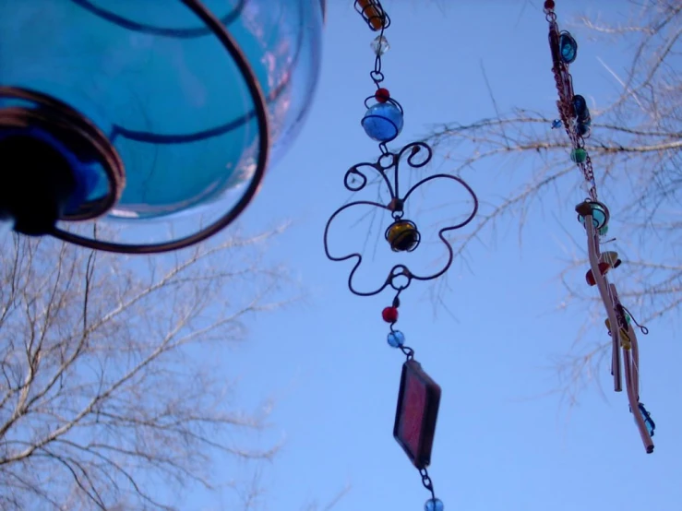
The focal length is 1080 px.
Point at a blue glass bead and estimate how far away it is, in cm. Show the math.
Pixel: (383, 122)
Edge pixels: (366, 133), (400, 110)
Size in pixels = √((400 − 366)² + (133 − 110)²) = 41 px
Physical size ≈ 1.6 cm
Depth = focal length × physical size ÷ size in pixels = 1080 × 1.6 ÷ 41 = 42.1 cm
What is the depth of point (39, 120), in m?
0.270
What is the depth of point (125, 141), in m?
0.282
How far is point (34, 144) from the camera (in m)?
0.268
